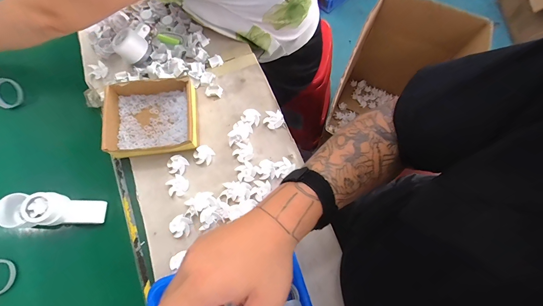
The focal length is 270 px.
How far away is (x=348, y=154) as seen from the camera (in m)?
0.304

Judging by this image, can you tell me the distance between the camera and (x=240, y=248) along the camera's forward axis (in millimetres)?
231

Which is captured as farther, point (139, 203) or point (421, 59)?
point (421, 59)

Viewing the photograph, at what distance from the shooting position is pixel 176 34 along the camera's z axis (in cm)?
61.6

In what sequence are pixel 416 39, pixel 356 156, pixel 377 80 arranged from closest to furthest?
pixel 356 156 < pixel 416 39 < pixel 377 80

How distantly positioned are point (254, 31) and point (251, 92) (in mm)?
138

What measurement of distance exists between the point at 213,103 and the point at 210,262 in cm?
40.7

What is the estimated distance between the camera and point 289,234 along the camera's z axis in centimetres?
24.8

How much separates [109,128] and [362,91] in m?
1.317

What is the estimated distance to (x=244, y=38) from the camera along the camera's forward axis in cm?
61.2

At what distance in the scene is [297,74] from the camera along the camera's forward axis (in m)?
0.742

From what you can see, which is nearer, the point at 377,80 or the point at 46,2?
the point at 46,2

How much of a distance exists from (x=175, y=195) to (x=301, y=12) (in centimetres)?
47.9

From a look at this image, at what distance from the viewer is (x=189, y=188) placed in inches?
20.25

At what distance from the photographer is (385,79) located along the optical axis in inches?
55.36

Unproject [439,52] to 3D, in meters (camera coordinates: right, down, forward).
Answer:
(0.699, -0.420, 1.121)

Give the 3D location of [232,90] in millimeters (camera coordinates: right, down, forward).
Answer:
(-86, -138, 590)

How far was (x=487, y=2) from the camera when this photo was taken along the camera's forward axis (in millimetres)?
1905

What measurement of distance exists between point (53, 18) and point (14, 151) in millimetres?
359

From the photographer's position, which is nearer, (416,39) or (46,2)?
(46,2)

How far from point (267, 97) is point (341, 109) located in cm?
96.0

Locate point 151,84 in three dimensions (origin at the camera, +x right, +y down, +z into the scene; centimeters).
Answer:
(-23.8, -13.5, 53.1)

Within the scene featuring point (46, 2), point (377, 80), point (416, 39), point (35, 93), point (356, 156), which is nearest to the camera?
point (356, 156)
